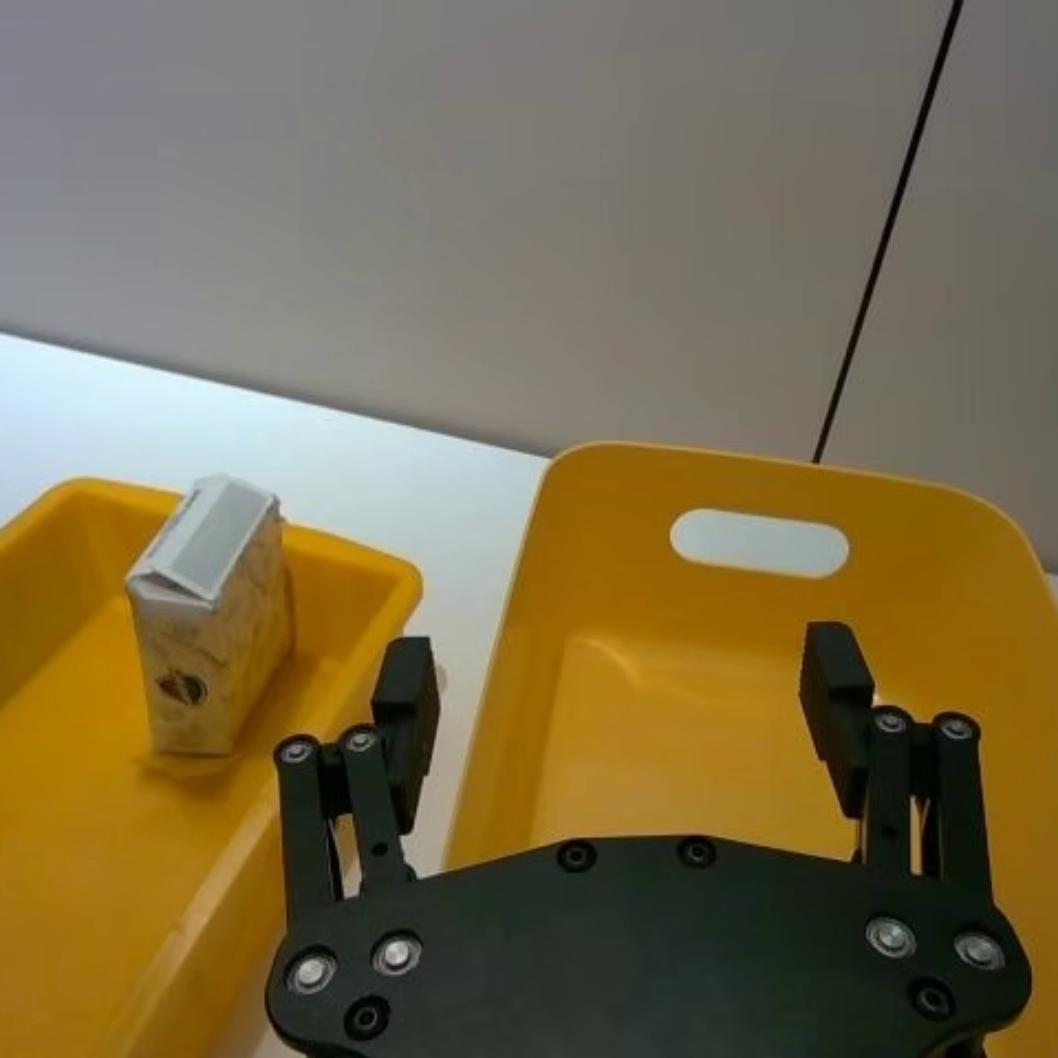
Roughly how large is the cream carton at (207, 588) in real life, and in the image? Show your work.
Actual size ≈ 11.5 cm
Endpoints: (197, 480), (224, 755)
Size in pixels = √((224 − 197)² + (755 − 480)²) = 276 px
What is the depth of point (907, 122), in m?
0.377
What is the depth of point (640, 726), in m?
0.406
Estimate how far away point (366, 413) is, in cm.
58.0
